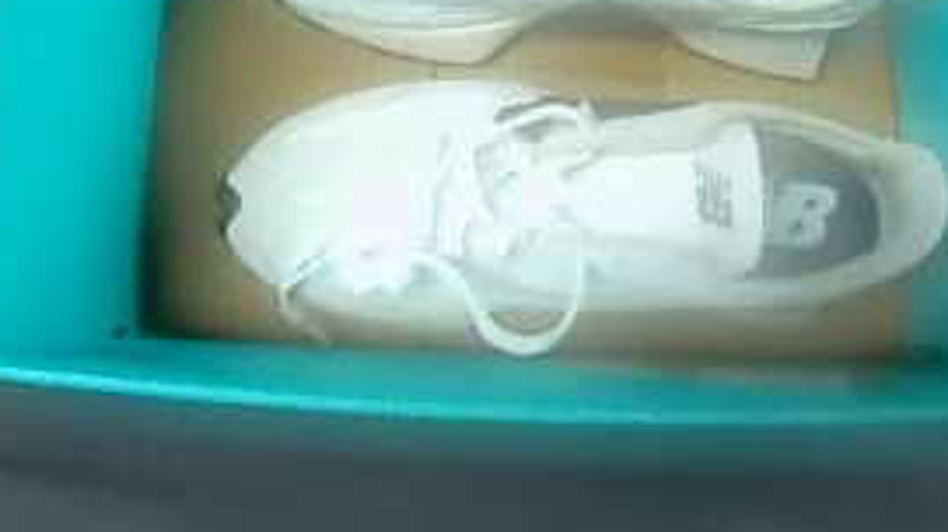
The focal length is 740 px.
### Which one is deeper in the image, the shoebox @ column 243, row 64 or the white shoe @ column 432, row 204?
The shoebox is deeper.

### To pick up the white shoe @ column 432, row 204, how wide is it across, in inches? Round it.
3 inches or so.

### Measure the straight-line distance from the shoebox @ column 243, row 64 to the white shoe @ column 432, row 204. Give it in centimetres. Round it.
Best guess: 15 centimetres.

